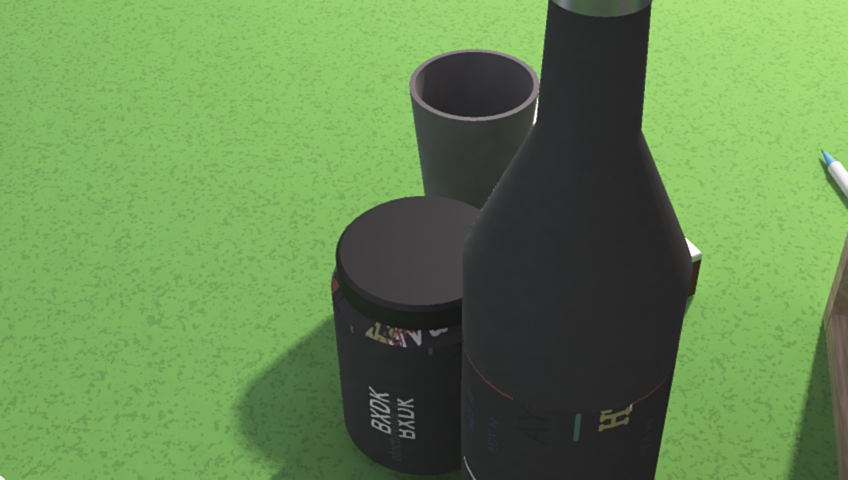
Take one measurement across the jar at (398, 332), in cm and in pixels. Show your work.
Physical size ≈ 12.8 cm
Edges: (389, 468), (409, 197)
Size in the image = sqrt((409 - 389)^2 + (468 - 197)^2) = 272 px
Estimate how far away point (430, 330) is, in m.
0.47
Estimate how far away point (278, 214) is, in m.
0.69
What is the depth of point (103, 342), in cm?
60.9
